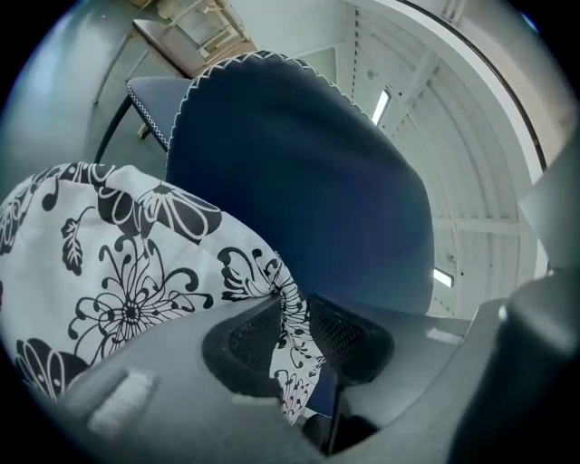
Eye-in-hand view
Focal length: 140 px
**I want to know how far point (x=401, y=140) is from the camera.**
Approx. 1.90 meters

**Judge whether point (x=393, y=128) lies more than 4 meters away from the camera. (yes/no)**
No

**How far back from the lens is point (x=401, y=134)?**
Approx. 1.85 meters

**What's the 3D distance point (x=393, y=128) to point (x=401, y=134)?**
Approx. 0.22 meters

